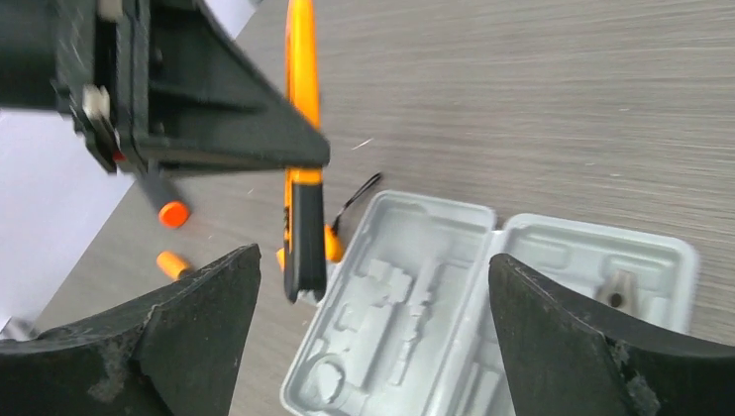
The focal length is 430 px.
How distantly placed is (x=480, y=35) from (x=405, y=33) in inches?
4.36

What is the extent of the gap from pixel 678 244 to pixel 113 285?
0.632m

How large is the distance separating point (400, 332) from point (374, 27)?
0.432 meters

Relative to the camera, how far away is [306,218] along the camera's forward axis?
7.71 inches

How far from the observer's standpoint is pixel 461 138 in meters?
0.415

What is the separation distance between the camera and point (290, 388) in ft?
1.132

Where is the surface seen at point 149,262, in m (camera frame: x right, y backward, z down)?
(-0.288, -0.571, 0.073)

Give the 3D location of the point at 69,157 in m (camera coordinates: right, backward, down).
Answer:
(-0.474, -0.693, -0.080)

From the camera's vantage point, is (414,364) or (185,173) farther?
(414,364)

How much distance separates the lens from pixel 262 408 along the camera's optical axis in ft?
1.215

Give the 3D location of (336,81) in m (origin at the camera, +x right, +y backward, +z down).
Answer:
(-0.041, -0.570, -0.167)

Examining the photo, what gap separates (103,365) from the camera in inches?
2.68

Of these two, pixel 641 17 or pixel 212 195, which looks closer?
pixel 641 17

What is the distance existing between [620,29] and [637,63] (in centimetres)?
4.9

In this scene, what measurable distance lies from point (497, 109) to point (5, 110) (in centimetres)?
36.4

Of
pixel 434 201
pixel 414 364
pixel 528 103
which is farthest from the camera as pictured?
pixel 528 103

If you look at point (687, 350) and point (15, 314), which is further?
point (15, 314)

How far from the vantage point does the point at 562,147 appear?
356 mm

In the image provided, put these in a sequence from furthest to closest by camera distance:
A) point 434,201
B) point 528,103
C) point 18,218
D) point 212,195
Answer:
point 18,218 → point 212,195 → point 528,103 → point 434,201

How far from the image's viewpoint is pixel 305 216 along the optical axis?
196 millimetres

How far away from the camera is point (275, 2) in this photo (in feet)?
2.639

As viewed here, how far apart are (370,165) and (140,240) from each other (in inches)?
14.55

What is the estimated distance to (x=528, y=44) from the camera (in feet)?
1.426
